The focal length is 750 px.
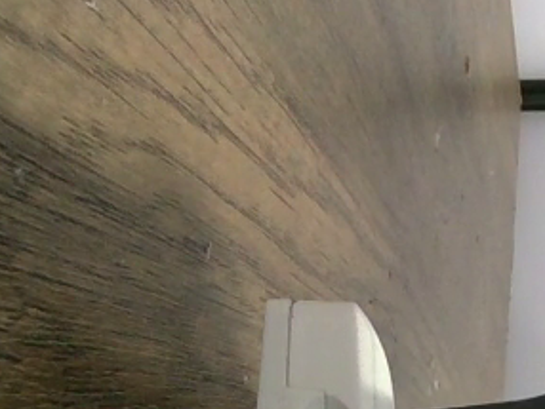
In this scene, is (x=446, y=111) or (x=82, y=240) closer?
(x=82, y=240)

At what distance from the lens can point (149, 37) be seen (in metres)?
0.101

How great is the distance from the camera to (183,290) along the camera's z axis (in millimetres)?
113

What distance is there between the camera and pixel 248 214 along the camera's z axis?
5.28 inches

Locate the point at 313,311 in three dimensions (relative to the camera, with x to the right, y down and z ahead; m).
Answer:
(0.005, 0.014, 0.096)

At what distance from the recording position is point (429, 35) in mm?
298

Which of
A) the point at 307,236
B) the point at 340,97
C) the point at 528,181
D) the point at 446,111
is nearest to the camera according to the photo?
the point at 307,236

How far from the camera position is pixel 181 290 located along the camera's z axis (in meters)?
0.112

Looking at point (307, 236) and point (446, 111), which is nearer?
point (307, 236)

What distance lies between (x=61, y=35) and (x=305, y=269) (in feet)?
0.298

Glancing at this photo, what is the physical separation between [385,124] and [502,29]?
43.1 cm

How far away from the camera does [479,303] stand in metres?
0.500

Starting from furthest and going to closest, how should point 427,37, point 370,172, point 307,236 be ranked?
1. point 427,37
2. point 370,172
3. point 307,236

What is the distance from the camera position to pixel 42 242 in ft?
0.270

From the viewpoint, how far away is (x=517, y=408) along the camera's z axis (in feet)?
0.627

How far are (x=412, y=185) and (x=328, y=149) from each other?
0.339 ft

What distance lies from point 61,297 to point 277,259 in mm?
67

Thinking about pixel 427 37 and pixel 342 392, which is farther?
pixel 427 37

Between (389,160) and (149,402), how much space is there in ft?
0.494

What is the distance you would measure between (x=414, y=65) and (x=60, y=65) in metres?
0.204

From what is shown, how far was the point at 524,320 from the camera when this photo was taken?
795 millimetres

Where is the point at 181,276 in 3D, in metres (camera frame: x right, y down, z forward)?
(-0.013, 0.011, 0.112)

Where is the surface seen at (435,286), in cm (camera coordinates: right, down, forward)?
(7.2, 3.6, 32.7)
